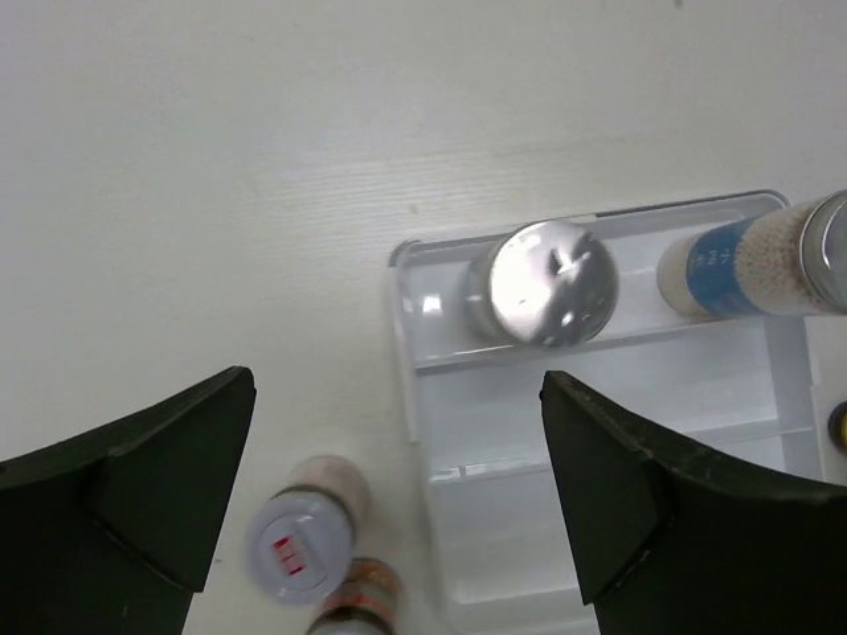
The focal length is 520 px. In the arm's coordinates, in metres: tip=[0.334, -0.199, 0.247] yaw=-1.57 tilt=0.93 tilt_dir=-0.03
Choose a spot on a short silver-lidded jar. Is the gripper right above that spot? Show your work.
Short silver-lidded jar: at (543, 290)
Going straight down, the gripper lands at: (398, 361)
Error right in the image ~ 0.063 m
Error up in the image ~ 0.034 m
Image right, in the arm's axes = (cos(yaw), sin(yaw)) = (cos(-1.57), sin(-1.57)) = (0.001, -1.000)
Image up, in the arm's axes = (-sin(yaw), cos(yaw)) = (1.000, 0.001)
Move = error right * image right + error up * image up = 0.063 * (0.001, -1.000) + 0.034 * (1.000, 0.001) = (0.034, -0.063) m
Target = tip + move = (0.334, -0.199) + (0.034, -0.063) = (0.368, -0.262) m
Distance to move = sqrt(0.034**2 + (-0.063)**2) = 0.072 m
Lined up (within 0.02 m)? 0.072 >= 0.02, so no
